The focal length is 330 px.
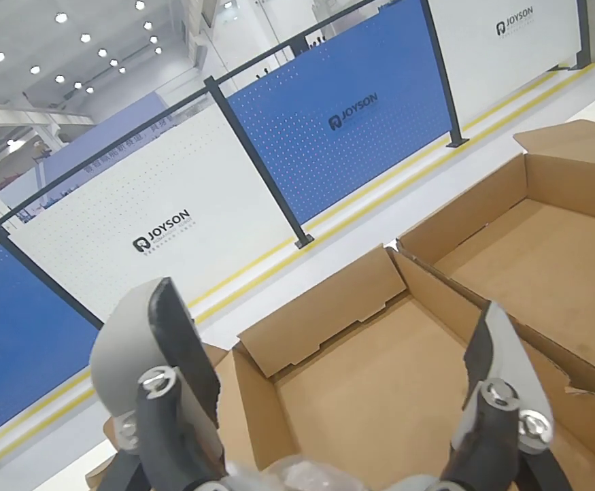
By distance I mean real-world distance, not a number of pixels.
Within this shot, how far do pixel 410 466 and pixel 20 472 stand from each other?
2861 mm

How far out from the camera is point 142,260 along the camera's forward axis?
2231 mm

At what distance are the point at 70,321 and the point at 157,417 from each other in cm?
262.4

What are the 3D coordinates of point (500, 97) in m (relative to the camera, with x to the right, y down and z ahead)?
(1.621, -1.195, 2.567)

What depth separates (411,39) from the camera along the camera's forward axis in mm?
2212

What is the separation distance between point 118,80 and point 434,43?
3.670m

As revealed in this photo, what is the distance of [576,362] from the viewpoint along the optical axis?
18.4 centimetres

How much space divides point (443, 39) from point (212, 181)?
1830 mm

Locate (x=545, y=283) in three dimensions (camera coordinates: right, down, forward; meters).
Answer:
(0.258, 0.037, 0.309)

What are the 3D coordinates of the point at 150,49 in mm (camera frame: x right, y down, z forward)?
(-1712, -2286, 4171)

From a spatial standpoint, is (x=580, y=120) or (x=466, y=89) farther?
(x=466, y=89)

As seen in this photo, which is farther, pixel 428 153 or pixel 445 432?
pixel 428 153

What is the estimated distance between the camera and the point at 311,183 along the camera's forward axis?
7.891 feet

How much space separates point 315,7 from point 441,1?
1311 mm

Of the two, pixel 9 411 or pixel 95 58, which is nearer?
pixel 9 411

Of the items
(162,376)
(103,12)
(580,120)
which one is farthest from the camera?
(103,12)

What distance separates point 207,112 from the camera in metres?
2.057

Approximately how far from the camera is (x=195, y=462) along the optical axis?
0.069 metres

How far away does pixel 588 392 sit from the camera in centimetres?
16.8

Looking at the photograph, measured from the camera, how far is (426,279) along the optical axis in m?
0.323

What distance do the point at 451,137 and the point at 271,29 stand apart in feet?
6.447

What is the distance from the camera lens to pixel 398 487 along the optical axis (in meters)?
0.056

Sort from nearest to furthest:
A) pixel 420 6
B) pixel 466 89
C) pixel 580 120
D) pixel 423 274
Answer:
pixel 423 274, pixel 580 120, pixel 420 6, pixel 466 89
